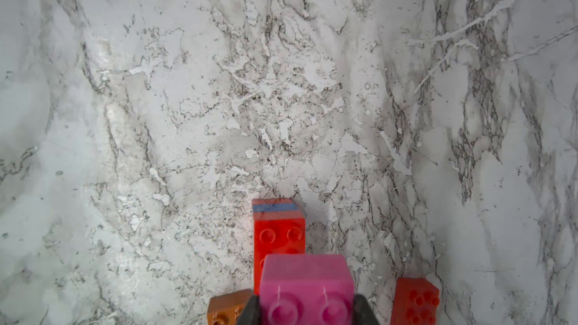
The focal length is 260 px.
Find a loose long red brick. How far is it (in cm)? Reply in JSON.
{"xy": [414, 319], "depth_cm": 23.5}
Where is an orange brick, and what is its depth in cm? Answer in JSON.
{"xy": [223, 319], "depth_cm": 19.3}
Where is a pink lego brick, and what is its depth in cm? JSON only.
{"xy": [305, 313], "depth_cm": 8.6}
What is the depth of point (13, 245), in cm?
17.7
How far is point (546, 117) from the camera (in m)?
0.284
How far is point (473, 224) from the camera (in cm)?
26.9
